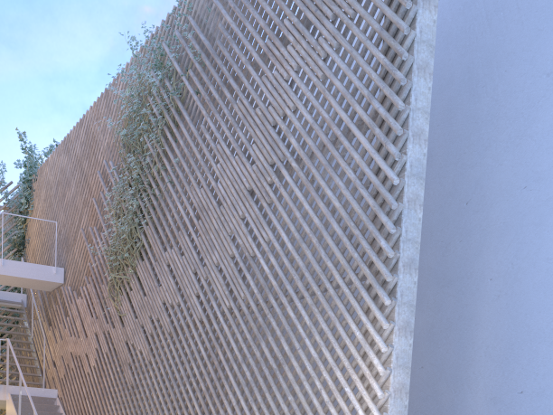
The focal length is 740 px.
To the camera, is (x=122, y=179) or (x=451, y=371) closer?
(x=451, y=371)

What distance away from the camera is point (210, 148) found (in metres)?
5.98

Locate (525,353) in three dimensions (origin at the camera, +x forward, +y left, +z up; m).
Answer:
(4.27, -1.39, -0.76)

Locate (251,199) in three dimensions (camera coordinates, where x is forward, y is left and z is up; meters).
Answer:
(5.19, 0.16, 0.04)

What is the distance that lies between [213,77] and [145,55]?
1.40 metres

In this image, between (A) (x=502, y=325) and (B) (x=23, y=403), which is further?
(B) (x=23, y=403)

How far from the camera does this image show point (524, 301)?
4402 mm

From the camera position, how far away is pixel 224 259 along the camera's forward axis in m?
5.36

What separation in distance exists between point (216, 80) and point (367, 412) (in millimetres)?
2871

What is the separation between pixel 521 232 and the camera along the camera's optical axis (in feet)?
15.0

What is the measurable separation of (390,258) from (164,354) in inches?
103

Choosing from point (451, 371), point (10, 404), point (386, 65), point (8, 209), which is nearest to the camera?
point (386, 65)

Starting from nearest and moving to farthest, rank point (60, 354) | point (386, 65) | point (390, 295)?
1. point (390, 295)
2. point (386, 65)
3. point (60, 354)

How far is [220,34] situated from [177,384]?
240cm

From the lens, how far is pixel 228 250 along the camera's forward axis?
532 cm

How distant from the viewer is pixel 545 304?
4255 millimetres

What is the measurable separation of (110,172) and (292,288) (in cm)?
356

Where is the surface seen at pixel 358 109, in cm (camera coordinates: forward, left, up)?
(438, -41, 44)

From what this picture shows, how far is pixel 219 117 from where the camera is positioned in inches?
228

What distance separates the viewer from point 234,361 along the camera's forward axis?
4.99 m

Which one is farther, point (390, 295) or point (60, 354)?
point (60, 354)

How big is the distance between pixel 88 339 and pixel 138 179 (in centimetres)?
170

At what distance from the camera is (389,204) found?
13.0ft
